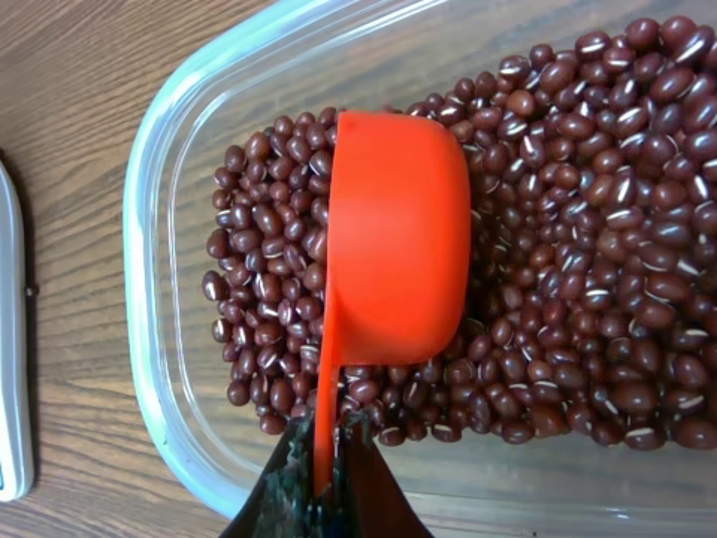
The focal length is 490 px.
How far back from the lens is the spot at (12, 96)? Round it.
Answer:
30 cm.
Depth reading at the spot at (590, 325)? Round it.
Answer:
12 cm.
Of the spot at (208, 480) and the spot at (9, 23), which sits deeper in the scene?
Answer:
The spot at (9, 23).
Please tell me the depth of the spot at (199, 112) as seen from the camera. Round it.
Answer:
12 cm.
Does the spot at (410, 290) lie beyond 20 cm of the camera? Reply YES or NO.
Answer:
NO.
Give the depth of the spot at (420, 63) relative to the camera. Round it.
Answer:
17 cm.
